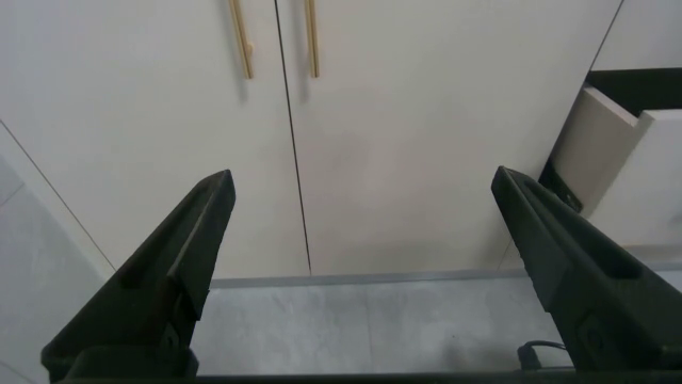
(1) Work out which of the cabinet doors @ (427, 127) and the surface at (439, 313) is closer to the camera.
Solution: The cabinet doors @ (427, 127).
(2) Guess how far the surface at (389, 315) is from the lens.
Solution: About 0.737 m.
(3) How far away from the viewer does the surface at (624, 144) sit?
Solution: About 0.427 m.
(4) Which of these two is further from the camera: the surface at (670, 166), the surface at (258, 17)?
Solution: The surface at (670, 166).
